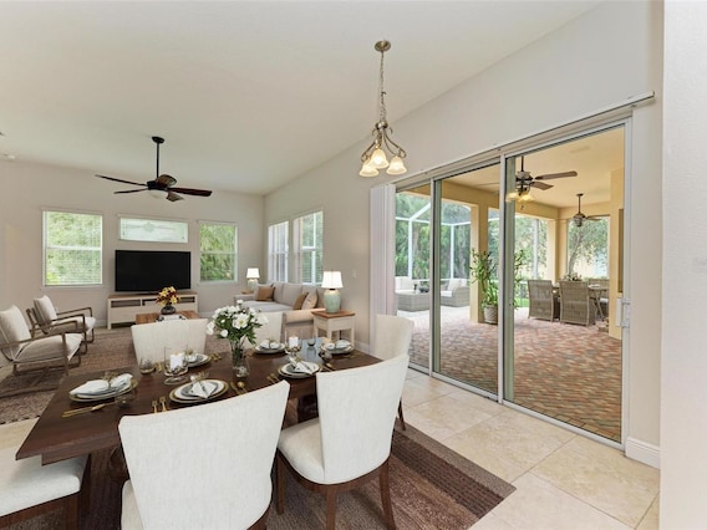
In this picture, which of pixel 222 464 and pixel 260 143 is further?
pixel 260 143

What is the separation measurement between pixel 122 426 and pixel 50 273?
758 centimetres

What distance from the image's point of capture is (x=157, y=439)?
0.86m

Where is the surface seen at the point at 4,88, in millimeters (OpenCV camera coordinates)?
(-3792, -1911, 3185)

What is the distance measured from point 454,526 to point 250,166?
596 cm

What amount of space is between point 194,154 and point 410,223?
386cm

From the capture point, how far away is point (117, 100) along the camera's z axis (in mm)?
3438

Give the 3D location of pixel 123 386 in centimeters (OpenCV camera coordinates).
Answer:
(-119, 63, 155)

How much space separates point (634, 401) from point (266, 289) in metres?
6.27

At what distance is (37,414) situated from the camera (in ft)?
8.74

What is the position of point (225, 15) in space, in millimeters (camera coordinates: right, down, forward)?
(-966, -1877, 2287)

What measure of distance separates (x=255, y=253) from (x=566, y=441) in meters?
7.61

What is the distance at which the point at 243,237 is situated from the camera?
8.25 m

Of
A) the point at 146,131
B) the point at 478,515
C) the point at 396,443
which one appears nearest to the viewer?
the point at 478,515

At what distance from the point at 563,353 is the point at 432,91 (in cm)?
340

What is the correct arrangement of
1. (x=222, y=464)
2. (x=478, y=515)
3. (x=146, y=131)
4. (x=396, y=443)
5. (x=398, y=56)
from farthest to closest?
1. (x=146, y=131)
2. (x=398, y=56)
3. (x=396, y=443)
4. (x=478, y=515)
5. (x=222, y=464)

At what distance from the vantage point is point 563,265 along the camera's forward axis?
3.24m

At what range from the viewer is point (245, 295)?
7.44m

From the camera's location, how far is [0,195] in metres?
5.44

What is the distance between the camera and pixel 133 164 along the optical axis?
5745 mm

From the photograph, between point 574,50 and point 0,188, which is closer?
point 574,50

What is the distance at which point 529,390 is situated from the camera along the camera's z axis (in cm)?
316

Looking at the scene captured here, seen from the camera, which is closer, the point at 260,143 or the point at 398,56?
the point at 398,56
